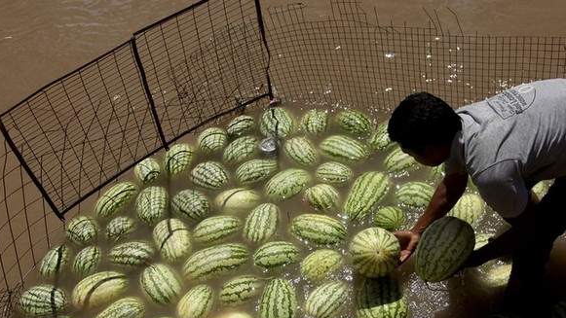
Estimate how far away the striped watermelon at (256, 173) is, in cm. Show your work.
Opposite edges: (235, 176), (278, 165)
Physical size ≈ 37.3 cm
Size in the image = sqrt((278 - 235)^2 + (176 - 165)^2) = 44 px
Focal length ≈ 580 px
Distance = focal length * physical size / size in the image = 580 * 37.3 / 44 = 491.7 cm
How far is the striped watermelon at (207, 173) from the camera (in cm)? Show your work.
Opposite edges: (190, 176), (229, 176)
Physical size ≈ 33.3 cm
Size in the image = 229 - 190 = 39 px
Distance = focal length * physical size / size in the image = 580 * 33.3 / 39 = 495.2 cm
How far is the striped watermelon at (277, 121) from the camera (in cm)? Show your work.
Opposite edges: (259, 123), (295, 123)
Physical size ≈ 33.7 cm
Size in the image = 295 - 259 = 36 px
Distance = focal length * physical size / size in the image = 580 * 33.7 / 36 = 542.9 cm
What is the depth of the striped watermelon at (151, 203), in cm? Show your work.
Opposite edges: (151, 185), (151, 225)
Physical size ≈ 32.5 cm
Size in the image = 225 - 185 = 40 px
Distance = focal length * physical size / size in the image = 580 * 32.5 / 40 = 471.2 cm
